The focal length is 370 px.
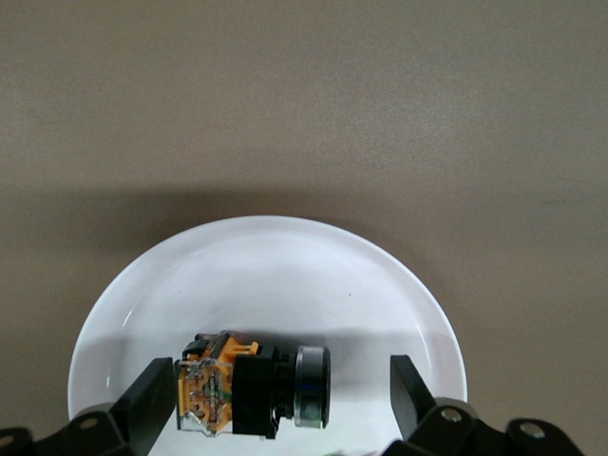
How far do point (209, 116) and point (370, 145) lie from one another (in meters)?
0.075

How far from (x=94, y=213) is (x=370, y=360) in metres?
0.153

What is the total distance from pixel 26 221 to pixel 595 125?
10.77 inches

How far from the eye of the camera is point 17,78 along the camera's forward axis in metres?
0.164

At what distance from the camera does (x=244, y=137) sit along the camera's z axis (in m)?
0.170

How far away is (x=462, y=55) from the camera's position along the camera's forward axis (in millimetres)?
165

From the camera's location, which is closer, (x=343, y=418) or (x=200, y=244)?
(x=200, y=244)

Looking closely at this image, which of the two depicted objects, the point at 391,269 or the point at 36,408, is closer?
the point at 391,269

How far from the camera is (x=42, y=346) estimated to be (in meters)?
0.184

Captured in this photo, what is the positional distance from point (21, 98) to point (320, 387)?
0.608 ft

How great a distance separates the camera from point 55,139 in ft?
0.552

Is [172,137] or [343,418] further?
[343,418]

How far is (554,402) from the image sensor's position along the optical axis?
193 mm

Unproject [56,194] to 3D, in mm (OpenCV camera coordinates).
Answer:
(-118, -17, 172)

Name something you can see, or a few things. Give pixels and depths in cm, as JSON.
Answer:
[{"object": "small black-and-orange switch", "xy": [253, 386], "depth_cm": 15.4}]

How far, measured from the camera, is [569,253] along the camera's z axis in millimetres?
181

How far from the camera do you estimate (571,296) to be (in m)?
0.184

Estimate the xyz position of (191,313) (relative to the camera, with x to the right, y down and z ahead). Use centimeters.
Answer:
(-5.6, 4.1, 18.0)
